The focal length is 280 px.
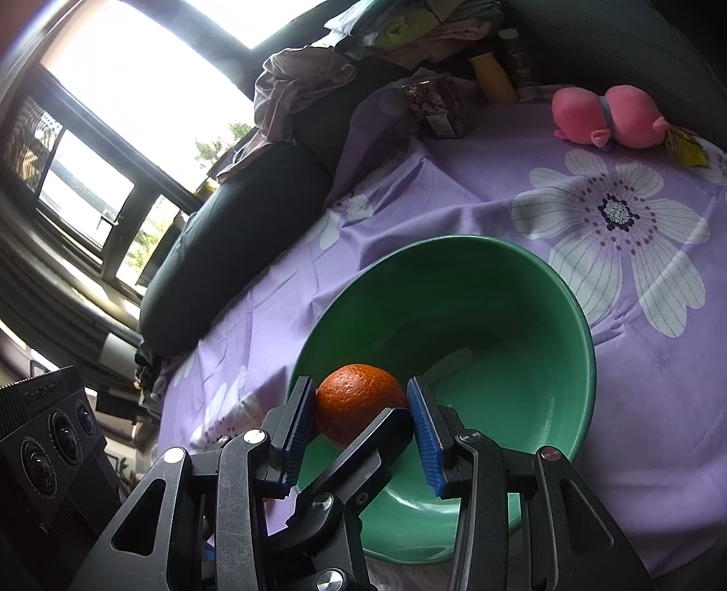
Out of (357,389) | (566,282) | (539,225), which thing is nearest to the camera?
(357,389)

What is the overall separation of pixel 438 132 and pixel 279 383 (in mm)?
480

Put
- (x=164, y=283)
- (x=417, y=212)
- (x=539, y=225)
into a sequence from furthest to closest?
(x=164, y=283), (x=417, y=212), (x=539, y=225)

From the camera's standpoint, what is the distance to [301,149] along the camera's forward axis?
51.3 cm

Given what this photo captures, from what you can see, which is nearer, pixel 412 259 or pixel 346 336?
pixel 412 259

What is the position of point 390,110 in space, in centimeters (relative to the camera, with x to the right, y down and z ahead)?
(5.3, -38.2, 42.9)

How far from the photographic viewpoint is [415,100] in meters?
0.382

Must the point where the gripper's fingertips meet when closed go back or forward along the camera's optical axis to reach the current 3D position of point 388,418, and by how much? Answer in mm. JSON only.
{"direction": "back", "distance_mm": 36}

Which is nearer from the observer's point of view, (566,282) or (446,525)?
(446,525)

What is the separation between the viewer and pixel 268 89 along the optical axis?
0.432m

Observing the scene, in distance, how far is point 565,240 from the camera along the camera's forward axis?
20.3cm

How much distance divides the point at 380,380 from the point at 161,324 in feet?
2.696

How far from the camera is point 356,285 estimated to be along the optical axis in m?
0.227

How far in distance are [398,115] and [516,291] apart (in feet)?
1.489

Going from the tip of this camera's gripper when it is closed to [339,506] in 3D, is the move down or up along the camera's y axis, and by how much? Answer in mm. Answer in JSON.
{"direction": "down", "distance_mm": 19}

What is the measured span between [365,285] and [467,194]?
183mm

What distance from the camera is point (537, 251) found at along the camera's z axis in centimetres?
21.6

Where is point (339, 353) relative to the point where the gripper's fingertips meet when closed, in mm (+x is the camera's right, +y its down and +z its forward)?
(-21, -2, 106)

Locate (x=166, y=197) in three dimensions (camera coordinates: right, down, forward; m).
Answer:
(-0.878, -0.516, 0.952)

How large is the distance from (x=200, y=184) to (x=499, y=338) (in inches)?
55.48

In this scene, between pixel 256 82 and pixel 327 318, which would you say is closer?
pixel 327 318

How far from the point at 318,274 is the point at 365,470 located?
36.3 centimetres

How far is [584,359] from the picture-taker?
92 mm

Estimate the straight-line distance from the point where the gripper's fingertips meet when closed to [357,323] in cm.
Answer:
11.2

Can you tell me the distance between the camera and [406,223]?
1.010 feet

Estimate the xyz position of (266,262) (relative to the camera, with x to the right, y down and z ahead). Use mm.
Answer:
(-218, -113, 601)

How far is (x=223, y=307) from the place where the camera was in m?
0.650
